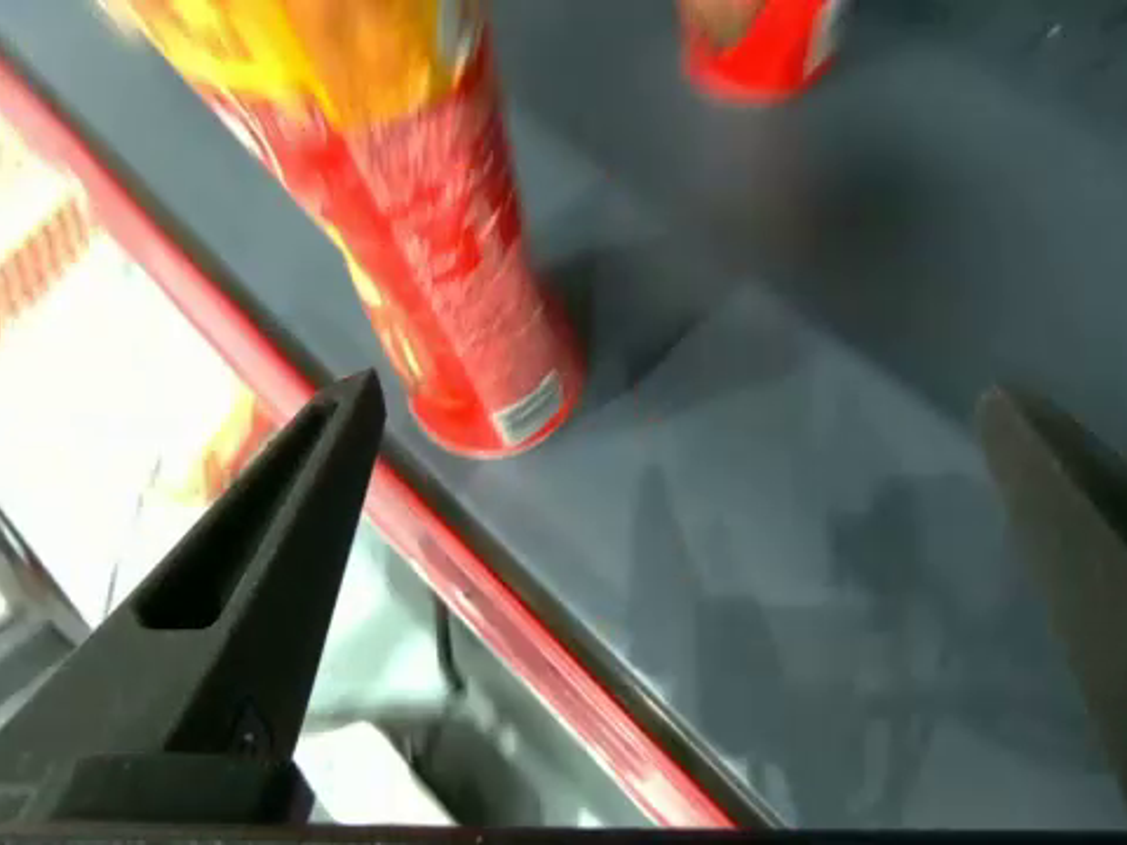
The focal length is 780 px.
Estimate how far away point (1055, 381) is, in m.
0.299
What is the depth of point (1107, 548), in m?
0.089
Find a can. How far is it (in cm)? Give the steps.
Pixel: (761, 43)
Edge pixels: (684, 51), (834, 51)
Size in pixels = 834 − 684 = 150 px
Real size ≈ 6.8 cm
Distance from the camera = focal length × real size ÷ size in pixels = 780 × 6.8 ÷ 150 = 35.4 cm
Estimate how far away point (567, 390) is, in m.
0.287
